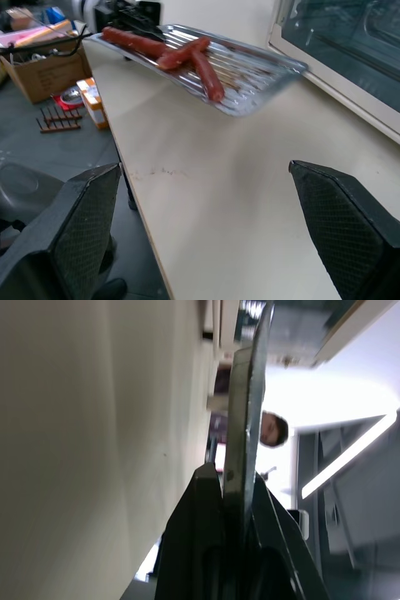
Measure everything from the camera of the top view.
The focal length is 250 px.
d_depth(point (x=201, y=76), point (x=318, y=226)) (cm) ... 15
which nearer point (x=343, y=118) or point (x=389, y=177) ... point (x=389, y=177)
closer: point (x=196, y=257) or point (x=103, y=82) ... point (x=196, y=257)
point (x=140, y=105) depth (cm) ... 33
